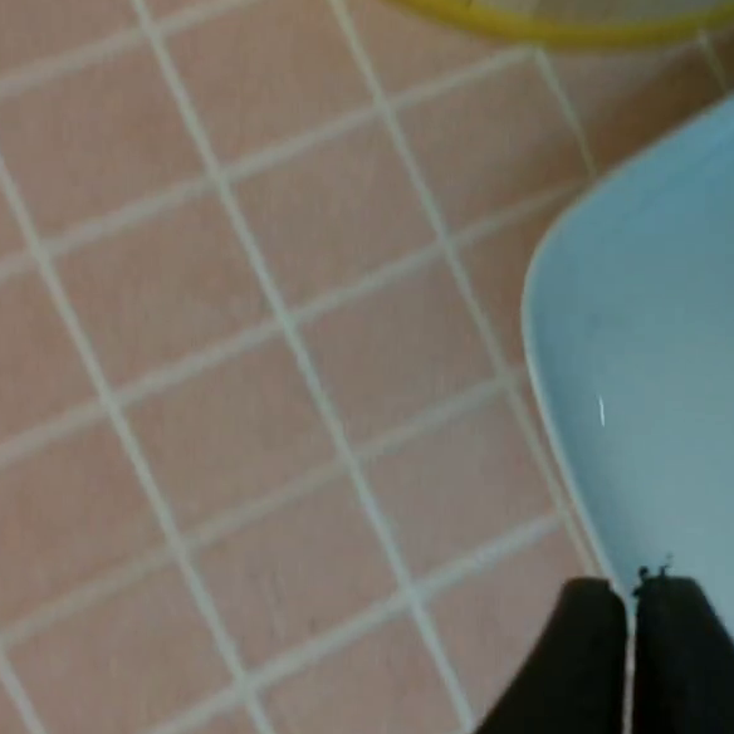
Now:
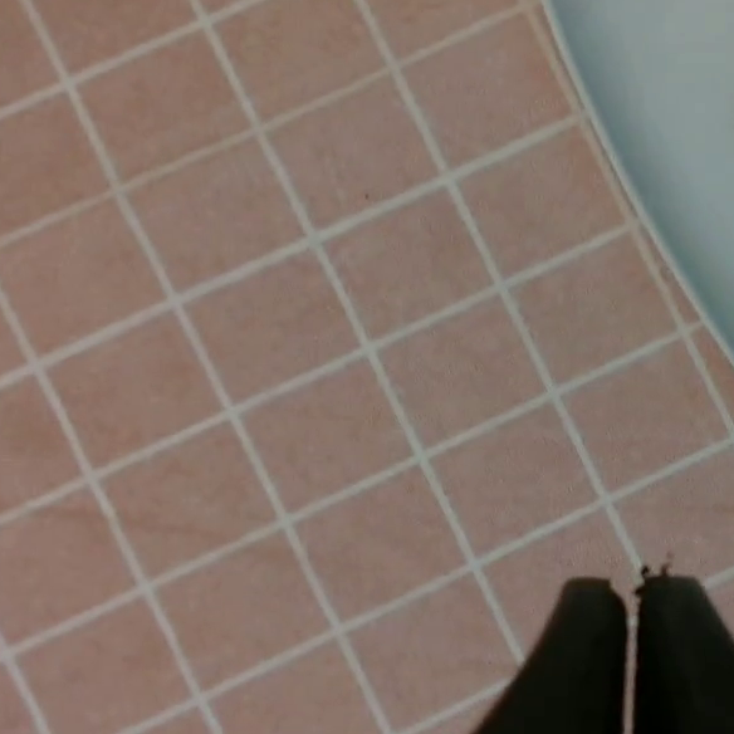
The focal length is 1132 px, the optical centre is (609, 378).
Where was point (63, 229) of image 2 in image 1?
out of view
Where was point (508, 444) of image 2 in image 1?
out of view
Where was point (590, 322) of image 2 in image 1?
out of view
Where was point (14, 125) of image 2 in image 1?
out of view
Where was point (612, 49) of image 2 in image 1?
[622, 457]
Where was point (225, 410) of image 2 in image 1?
out of view
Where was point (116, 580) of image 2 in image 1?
out of view
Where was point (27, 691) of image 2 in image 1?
out of view
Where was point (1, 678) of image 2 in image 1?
out of view
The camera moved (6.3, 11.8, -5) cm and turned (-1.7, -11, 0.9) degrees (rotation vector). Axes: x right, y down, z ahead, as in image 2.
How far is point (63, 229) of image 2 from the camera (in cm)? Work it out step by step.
Same point in image 1: out of view, so can't triangulate
Depth ≈ 36.0 cm
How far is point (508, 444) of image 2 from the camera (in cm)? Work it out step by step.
Same point in image 1: out of view, so can't triangulate
Depth ≈ 36.6 cm
